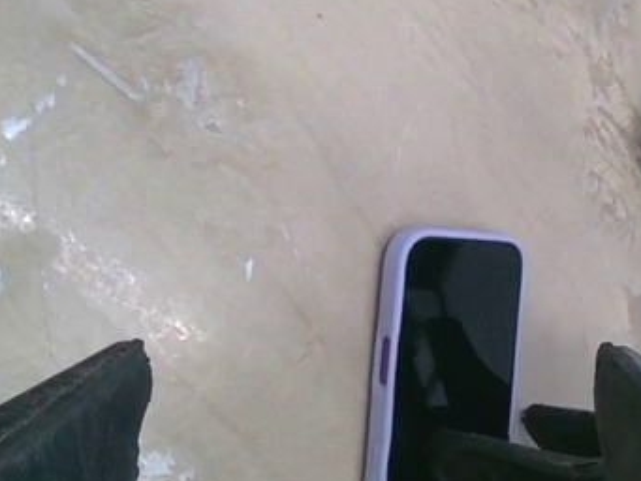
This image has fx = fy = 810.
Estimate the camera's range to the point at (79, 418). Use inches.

5 in from the camera.

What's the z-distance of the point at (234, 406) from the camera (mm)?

Its depth is about 292 mm.

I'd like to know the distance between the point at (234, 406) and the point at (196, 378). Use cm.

The distance is about 2 cm.

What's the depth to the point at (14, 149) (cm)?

It's 25 cm away.

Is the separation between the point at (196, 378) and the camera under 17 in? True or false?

True.

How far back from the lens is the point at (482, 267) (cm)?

Somewhere near 34 cm.

